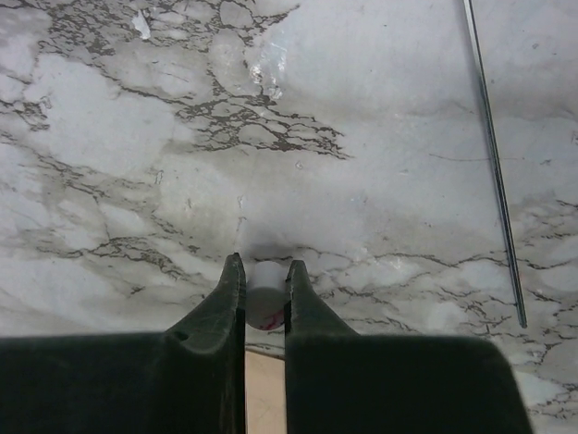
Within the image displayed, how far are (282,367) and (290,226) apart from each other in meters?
0.07

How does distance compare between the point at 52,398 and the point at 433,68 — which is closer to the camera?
the point at 52,398

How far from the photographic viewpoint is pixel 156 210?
15.8 centimetres

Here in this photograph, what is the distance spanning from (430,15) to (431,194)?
6.8 cm

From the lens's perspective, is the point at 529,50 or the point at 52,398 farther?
the point at 529,50

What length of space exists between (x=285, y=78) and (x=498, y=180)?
9.6 centimetres

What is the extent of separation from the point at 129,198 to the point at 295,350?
13.7 cm

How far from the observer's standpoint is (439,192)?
151 millimetres

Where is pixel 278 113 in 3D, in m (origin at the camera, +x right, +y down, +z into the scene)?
(-0.004, -0.041, 0.143)

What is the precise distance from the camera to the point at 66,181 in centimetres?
15.5

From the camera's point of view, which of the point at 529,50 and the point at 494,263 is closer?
the point at 529,50

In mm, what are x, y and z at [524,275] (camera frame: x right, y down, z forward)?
(106, 26, 161)

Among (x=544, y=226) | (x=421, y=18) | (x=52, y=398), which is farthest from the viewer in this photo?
(x=544, y=226)

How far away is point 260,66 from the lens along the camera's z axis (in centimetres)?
13.8

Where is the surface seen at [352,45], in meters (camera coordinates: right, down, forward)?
(0.024, -0.064, 0.135)

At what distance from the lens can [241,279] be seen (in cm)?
12.1

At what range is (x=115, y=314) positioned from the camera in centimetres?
17.5

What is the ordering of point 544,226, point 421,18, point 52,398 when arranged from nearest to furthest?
point 52,398 < point 421,18 < point 544,226

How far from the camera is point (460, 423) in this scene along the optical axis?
0.03m

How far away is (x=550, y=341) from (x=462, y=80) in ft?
0.43

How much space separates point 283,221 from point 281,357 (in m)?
0.07

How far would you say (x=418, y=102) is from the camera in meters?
0.14

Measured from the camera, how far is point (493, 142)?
0.14m
